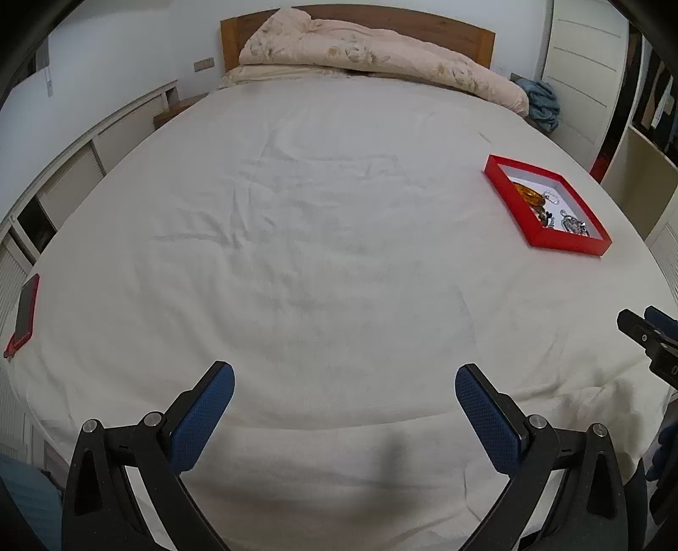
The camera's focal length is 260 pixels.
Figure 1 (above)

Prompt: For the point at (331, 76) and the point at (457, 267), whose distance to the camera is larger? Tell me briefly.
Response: That would be the point at (331, 76).

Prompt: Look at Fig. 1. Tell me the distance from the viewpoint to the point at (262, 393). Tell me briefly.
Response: That's 18.5 cm.

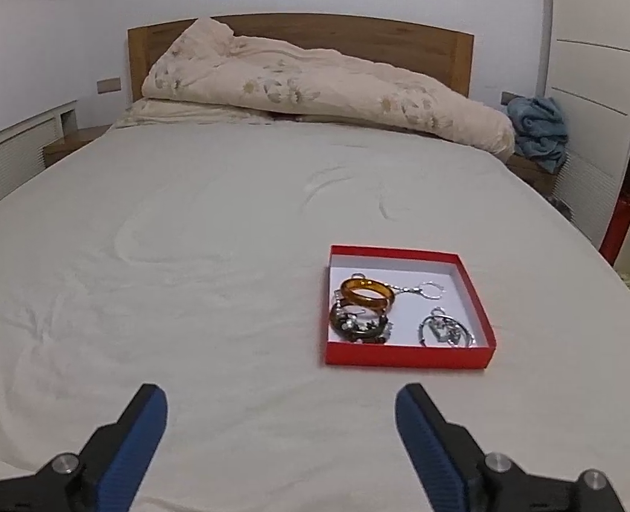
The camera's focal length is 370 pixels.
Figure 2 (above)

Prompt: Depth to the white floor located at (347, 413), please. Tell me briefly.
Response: 35.4 cm or so.

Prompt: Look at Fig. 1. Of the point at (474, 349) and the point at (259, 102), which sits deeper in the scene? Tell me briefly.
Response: The point at (259, 102) sits farther back.

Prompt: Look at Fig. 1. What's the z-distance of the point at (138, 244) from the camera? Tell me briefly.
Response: It's 28.5 cm away.

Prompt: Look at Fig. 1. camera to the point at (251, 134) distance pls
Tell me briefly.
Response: Estimated at 49.3 cm.

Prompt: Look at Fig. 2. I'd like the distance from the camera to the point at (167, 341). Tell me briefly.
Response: About 42.3 cm.

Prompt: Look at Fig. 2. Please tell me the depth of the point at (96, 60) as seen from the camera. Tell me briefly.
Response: Its depth is about 170.8 cm.

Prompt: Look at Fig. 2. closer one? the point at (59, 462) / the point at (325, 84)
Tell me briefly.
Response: The nearer one is the point at (59, 462).

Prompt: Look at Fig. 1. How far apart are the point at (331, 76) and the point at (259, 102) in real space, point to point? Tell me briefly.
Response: Around 57.2 cm.

